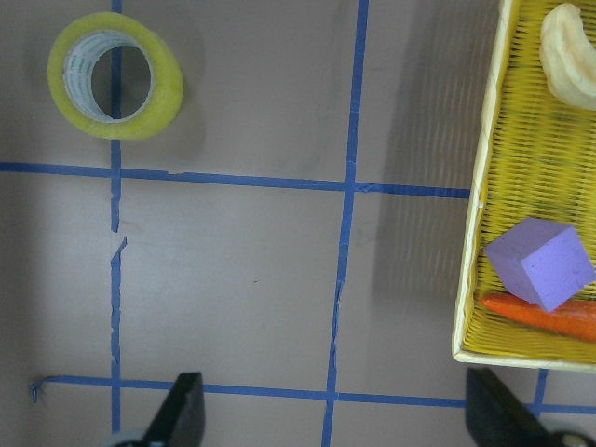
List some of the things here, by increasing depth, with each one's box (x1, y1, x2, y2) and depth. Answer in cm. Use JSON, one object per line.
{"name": "pale yellow banana", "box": [540, 4, 596, 110], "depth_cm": 38.5}
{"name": "purple cube", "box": [484, 218, 596, 311], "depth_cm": 38.7}
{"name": "yellow tape roll", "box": [47, 12, 183, 140], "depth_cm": 39.5}
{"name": "orange carrot", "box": [481, 293, 596, 342], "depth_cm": 43.3}
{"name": "yellow basket", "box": [453, 0, 596, 372], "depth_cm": 43.9}

